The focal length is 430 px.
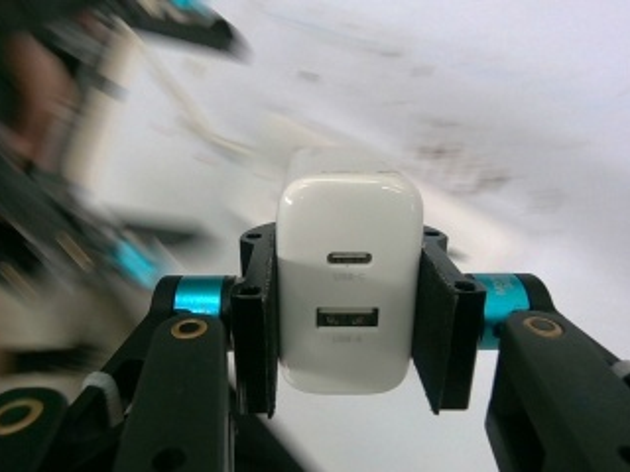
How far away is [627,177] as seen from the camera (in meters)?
0.226

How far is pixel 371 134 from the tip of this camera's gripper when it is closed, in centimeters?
23.2

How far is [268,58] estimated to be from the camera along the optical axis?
41.0 cm

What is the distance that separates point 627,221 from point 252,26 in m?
0.365

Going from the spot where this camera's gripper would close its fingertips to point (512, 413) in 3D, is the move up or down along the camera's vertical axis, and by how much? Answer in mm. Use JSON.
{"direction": "down", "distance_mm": 23}

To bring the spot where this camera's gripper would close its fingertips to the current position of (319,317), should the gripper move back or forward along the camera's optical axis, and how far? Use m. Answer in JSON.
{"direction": "back", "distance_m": 0.017}

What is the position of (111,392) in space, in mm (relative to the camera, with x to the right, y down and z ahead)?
(-32, 24, 65)

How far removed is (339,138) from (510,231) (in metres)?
0.151

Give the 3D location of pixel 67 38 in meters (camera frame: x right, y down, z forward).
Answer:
(-0.084, -0.067, 0.141)

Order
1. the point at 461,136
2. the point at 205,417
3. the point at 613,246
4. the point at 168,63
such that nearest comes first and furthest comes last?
the point at 205,417 → the point at 613,246 → the point at 461,136 → the point at 168,63

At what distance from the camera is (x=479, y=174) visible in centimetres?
27.3

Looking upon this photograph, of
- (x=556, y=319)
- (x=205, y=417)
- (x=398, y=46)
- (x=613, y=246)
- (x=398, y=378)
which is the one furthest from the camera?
(x=398, y=46)

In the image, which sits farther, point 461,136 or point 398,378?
point 461,136

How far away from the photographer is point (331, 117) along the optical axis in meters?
0.353

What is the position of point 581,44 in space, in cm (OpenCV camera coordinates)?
(15.0, -10.8, 24.6)

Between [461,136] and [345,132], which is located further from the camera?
[345,132]

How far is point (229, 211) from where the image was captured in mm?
419

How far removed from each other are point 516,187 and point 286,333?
0.690ft

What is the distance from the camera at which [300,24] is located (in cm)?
38.8

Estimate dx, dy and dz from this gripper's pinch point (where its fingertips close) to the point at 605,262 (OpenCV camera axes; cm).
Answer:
(14.6, 0.7, 11.4)

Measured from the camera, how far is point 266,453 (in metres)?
0.349

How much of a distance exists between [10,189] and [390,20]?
0.948 feet

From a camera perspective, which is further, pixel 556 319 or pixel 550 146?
pixel 550 146

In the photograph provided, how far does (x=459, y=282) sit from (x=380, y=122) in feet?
0.848

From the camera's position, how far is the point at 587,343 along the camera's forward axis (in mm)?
69

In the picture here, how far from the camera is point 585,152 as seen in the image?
0.783ft

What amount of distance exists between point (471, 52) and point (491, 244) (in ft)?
0.428
